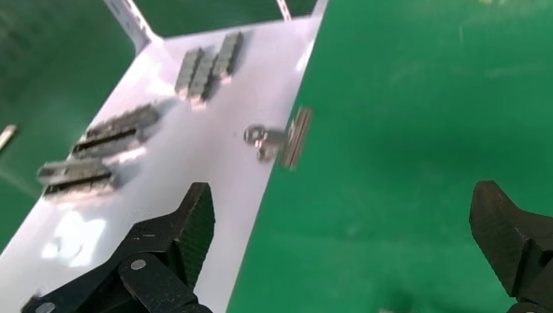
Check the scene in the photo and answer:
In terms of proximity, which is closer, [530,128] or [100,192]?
[530,128]

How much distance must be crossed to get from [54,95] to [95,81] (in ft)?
0.864

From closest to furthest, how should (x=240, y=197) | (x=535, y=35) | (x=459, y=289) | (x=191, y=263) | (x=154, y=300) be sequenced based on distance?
(x=154, y=300), (x=191, y=263), (x=459, y=289), (x=535, y=35), (x=240, y=197)

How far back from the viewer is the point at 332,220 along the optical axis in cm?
32.3

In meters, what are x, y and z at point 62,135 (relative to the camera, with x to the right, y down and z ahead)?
(-1.074, -0.107, 2.151)

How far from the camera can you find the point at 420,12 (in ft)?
1.493

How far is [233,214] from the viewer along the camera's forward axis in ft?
1.609

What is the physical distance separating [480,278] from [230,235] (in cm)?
28.5

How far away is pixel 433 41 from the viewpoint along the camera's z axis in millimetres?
417

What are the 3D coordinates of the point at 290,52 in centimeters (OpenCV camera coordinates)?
(2.4, -16.9, 66.8)

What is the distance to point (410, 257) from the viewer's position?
0.922 feet

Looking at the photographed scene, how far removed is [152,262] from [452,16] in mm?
432

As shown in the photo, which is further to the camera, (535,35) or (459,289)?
(535,35)

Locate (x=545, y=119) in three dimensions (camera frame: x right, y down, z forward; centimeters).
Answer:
(21.9, -3.1, 31.3)

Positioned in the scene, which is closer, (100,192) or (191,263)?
(191,263)

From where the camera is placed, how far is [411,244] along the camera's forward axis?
0.287m

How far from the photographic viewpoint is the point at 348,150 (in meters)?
0.362

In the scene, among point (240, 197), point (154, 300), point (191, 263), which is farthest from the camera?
point (240, 197)

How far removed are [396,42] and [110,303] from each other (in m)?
0.406

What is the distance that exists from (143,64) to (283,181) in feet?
1.785

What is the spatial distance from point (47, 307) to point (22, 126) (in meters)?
2.602

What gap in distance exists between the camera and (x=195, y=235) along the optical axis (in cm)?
13.6

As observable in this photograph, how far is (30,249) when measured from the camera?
57.7 centimetres
